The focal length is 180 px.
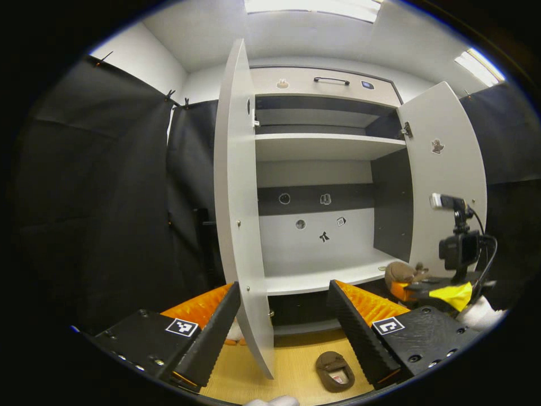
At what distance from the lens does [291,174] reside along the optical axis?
2.207ft

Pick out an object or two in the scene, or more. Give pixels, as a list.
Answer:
- light wood floor (290, 366)
- held slipper (400, 272)

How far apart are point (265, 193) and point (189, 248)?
59.9 cm

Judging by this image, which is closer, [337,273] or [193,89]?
[337,273]

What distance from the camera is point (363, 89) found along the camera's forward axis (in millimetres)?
406

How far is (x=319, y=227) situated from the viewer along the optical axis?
674mm

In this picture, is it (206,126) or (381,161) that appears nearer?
(381,161)

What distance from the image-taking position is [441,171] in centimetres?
28.3

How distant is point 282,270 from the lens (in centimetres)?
57.2

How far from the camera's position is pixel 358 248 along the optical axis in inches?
26.57

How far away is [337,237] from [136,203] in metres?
0.906

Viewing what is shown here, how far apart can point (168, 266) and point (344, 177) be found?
1006mm

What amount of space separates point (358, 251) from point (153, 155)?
1.113 meters

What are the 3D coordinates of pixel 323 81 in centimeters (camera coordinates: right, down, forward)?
(14.8, -42.1, 41.1)

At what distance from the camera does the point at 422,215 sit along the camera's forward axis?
0.366 meters

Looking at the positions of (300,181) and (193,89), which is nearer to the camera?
(300,181)

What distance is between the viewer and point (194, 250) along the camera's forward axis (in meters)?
0.921

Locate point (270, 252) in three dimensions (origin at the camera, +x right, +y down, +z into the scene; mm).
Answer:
(-4, 219, 674)
